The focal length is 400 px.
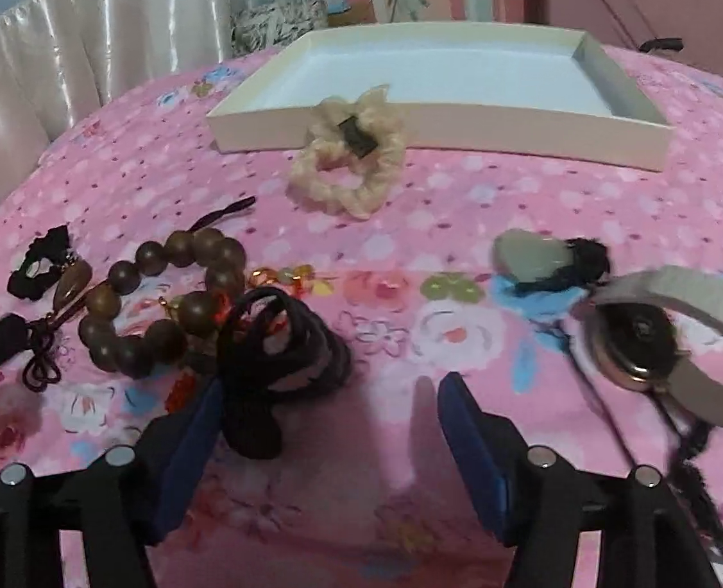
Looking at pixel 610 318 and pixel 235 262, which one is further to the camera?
pixel 235 262

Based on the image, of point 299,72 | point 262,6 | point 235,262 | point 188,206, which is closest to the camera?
point 235,262

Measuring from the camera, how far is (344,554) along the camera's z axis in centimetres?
9.6

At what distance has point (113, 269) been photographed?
0.176m

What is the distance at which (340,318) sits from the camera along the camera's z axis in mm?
153

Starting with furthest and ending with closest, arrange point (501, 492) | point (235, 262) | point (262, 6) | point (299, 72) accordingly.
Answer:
point (262, 6) > point (299, 72) > point (235, 262) > point (501, 492)

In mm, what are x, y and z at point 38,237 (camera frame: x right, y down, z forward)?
(-250, -41, 228)

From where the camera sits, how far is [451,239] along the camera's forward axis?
17.4 cm

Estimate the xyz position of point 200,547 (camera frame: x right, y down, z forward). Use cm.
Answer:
(-4.9, 8.2, 9.9)

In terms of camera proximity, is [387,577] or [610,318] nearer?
[387,577]

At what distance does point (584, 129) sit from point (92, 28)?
0.693m

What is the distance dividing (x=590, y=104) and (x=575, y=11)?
90.4 centimetres

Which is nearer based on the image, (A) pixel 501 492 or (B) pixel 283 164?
(A) pixel 501 492

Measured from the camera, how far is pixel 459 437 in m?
0.091

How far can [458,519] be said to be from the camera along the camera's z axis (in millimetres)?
99

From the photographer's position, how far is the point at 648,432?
0.102 metres

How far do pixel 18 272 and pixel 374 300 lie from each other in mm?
254

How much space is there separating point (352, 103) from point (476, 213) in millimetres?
95

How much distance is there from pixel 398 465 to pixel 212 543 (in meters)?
0.065

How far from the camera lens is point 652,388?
111mm

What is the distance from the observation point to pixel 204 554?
9.7cm

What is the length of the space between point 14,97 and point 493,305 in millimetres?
595

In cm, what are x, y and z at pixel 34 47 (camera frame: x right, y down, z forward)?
(-45.2, -34.4, 32.3)
